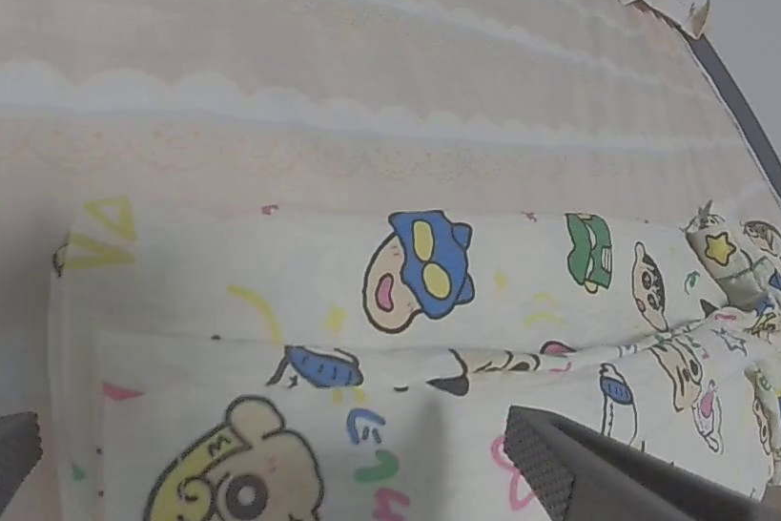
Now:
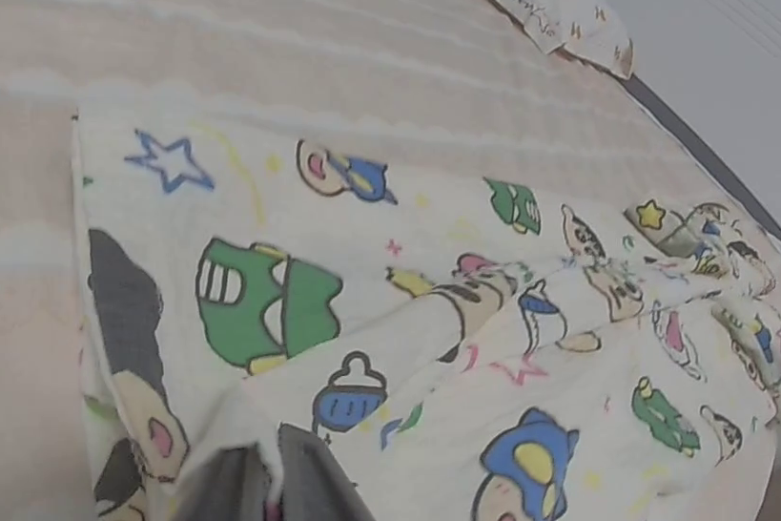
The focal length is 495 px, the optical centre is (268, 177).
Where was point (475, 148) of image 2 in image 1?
[550, 149]
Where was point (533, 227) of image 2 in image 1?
[605, 281]
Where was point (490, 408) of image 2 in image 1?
out of view
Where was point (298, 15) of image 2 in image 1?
out of view
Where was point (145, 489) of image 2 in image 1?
out of view
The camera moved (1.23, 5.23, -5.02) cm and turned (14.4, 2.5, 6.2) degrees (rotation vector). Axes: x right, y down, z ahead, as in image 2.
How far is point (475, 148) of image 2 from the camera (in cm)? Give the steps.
Same point in image 1: (550, 149)
Lens distortion: too large to triangulate
Depth ≈ 30.8 cm
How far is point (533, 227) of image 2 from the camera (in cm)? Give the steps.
Same point in image 1: (605, 281)
Lens distortion: too large to triangulate
Depth ≈ 25.2 cm
